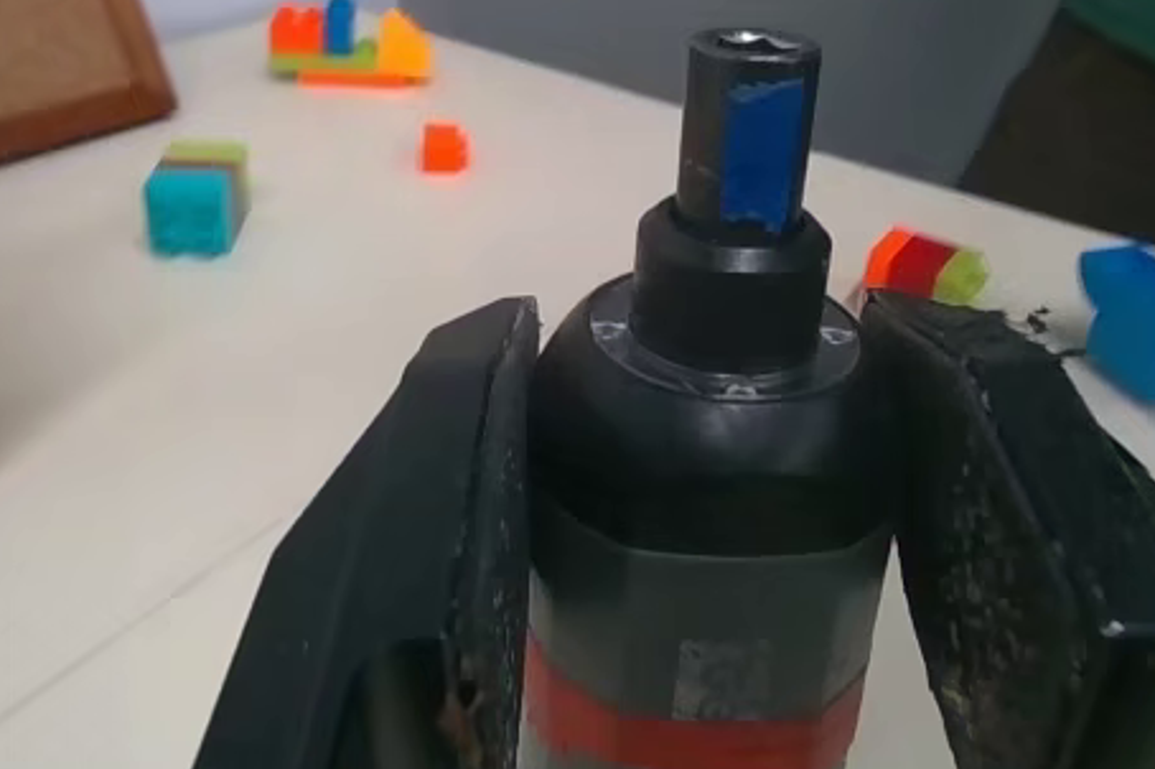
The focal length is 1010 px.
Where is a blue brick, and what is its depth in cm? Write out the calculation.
Location: (192, 204)
Edges: (146, 210), (237, 210)
Size in the image = 237 − 146 = 91 px
Actual size ≈ 3.5 cm
Depth = focal length × actual size ÷ size in the image = 1010 × 3.5 ÷ 91 = 38.8 cm
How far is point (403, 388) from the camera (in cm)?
7.8
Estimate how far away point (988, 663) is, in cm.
6.9
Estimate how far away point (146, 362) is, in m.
0.343
